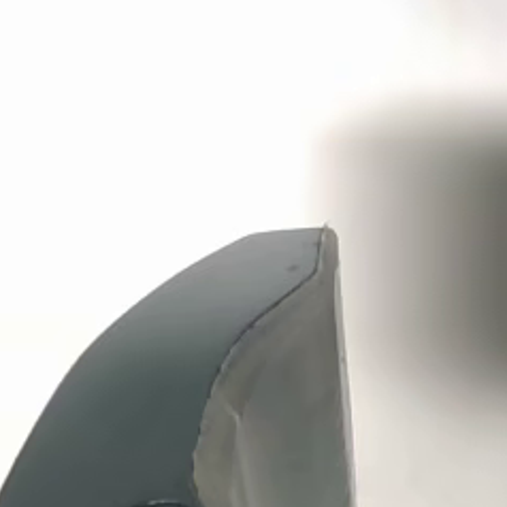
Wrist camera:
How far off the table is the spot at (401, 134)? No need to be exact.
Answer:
0 inches
